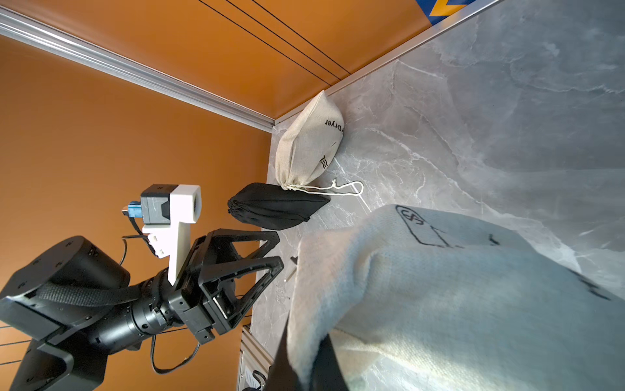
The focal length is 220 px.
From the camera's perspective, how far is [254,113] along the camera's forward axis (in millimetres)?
839

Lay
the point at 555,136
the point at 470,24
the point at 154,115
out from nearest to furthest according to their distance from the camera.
the point at 555,136, the point at 470,24, the point at 154,115

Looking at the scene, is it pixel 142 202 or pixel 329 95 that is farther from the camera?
pixel 329 95

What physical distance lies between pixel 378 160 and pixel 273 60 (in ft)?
1.19

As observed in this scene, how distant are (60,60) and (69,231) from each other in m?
0.40

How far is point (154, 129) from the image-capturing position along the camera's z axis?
66.5 centimetres

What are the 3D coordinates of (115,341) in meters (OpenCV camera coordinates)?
(-0.191, 0.142, 0.220)

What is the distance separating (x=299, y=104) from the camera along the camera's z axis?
760 mm

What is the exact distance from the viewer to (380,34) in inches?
17.99

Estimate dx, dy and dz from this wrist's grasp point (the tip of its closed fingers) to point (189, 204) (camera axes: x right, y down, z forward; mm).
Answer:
(-109, -38, 110)

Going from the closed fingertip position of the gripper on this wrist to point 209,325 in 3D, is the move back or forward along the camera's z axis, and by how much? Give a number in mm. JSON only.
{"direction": "forward", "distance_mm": 116}

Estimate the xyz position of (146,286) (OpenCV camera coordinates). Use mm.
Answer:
(-170, 95, 233)

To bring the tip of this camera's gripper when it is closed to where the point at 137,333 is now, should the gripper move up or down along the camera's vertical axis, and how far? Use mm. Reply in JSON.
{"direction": "down", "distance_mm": 84}

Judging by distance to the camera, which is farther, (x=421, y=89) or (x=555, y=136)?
(x=421, y=89)

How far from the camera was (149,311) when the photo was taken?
0.718ft

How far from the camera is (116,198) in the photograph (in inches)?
23.83

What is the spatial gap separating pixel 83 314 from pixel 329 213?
43.0cm

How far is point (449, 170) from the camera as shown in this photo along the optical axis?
344mm

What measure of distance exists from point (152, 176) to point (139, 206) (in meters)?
0.55

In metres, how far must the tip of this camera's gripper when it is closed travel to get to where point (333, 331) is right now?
0.01

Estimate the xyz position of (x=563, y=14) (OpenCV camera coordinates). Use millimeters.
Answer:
(320, -202, 270)

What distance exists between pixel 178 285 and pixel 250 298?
69mm

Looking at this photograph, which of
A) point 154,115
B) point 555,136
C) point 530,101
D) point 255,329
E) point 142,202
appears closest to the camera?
point 142,202

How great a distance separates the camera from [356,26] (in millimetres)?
444

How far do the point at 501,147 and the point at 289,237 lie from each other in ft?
1.66

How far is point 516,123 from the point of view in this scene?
0.29 metres

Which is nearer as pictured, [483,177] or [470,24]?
[483,177]
